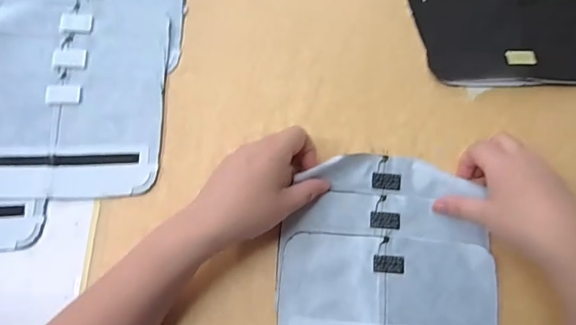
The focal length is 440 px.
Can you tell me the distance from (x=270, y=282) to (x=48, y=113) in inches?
11.06

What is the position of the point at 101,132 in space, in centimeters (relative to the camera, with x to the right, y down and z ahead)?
(-18.3, -2.8, 45.2)

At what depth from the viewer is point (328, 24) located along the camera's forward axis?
19.20 inches

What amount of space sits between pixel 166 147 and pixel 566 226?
1.194 feet

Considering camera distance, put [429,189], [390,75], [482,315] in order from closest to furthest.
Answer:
[482,315] → [429,189] → [390,75]

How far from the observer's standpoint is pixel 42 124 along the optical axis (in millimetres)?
459

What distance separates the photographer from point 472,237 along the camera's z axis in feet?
1.32

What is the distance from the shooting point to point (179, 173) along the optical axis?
0.44 m

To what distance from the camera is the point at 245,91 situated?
1.529ft

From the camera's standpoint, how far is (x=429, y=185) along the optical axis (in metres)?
0.42

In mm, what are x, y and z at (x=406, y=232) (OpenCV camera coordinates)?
(115, 67, 410)

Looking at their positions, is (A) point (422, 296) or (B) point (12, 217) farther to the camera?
(B) point (12, 217)

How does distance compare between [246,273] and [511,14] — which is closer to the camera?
[246,273]

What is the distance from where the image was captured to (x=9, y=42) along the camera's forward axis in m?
0.49

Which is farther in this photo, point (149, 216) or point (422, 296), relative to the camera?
point (149, 216)

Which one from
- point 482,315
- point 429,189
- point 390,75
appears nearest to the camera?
point 482,315

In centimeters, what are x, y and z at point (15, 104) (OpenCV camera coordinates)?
(-27.3, -5.7, 46.8)

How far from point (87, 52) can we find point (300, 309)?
1.136 feet

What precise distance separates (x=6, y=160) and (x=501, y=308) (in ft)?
1.62

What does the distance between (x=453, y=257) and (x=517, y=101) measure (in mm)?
183

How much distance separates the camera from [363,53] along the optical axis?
1.551ft

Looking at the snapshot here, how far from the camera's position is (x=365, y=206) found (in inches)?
16.45

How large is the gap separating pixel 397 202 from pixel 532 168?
0.12 metres
